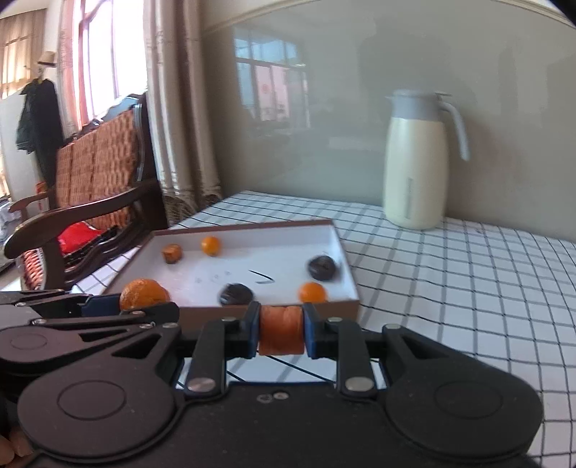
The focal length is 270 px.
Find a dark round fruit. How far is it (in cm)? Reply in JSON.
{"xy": [323, 269], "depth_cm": 36.0}
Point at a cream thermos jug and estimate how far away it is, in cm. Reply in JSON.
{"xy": [417, 147], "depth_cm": 41.1}
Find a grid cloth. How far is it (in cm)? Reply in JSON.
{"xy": [493, 293], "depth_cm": 29.0}
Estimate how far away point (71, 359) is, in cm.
7.2
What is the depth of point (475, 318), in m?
0.261
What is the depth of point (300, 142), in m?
0.654
